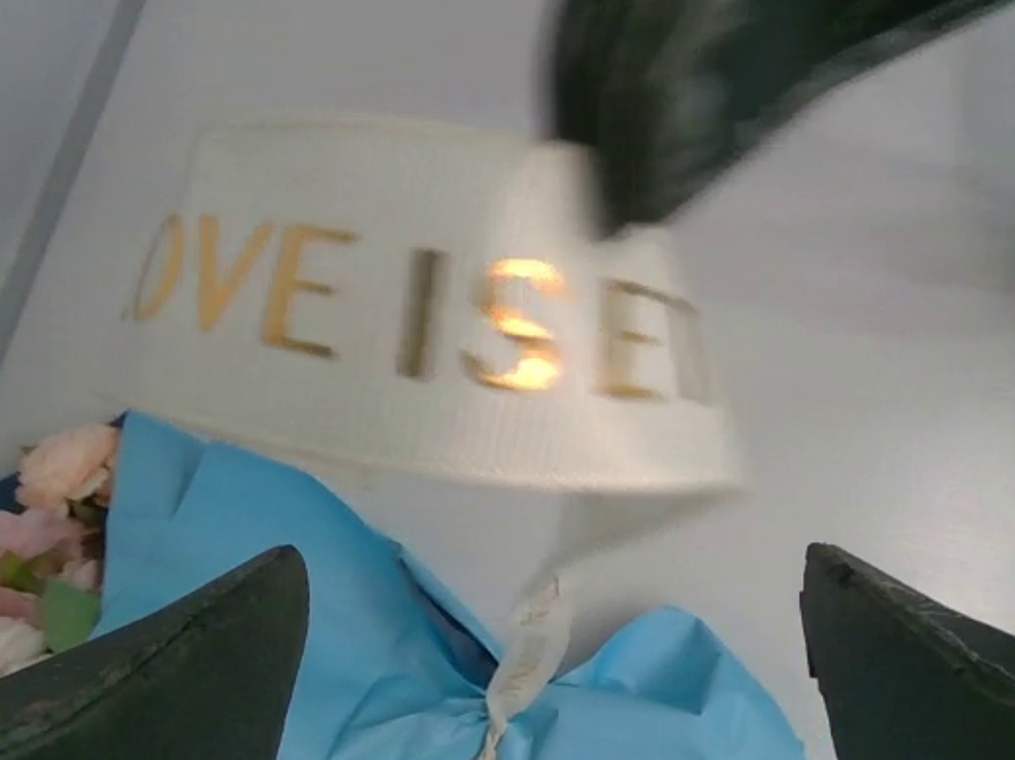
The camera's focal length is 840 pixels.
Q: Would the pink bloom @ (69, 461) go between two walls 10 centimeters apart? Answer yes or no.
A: Yes.
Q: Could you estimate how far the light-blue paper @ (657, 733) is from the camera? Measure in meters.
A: 0.439
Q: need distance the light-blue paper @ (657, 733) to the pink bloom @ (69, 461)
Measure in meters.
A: 0.379
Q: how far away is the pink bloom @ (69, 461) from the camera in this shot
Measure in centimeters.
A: 50.2
